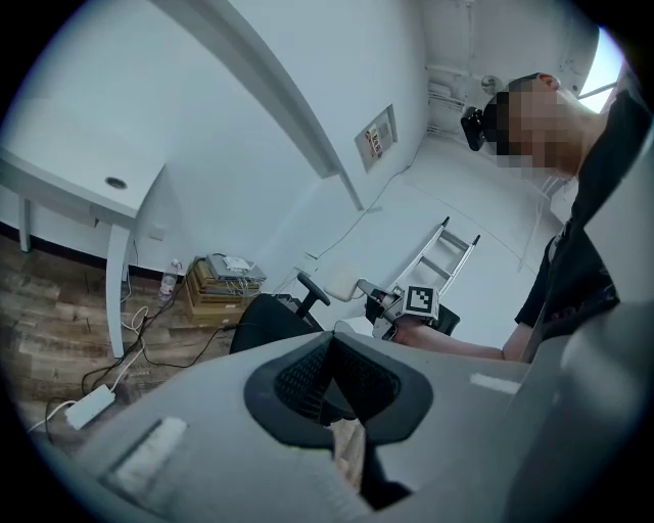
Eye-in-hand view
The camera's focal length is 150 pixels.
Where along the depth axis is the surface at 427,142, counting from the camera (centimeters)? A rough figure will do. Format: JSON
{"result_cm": 159}

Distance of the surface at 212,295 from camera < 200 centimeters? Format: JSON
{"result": true}

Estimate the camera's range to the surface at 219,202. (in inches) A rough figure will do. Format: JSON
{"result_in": 31}

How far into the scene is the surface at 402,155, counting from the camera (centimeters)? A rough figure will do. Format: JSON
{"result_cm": 151}

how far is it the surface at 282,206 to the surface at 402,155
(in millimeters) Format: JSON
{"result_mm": 1480}

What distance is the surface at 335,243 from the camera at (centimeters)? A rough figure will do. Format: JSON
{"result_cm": 176}

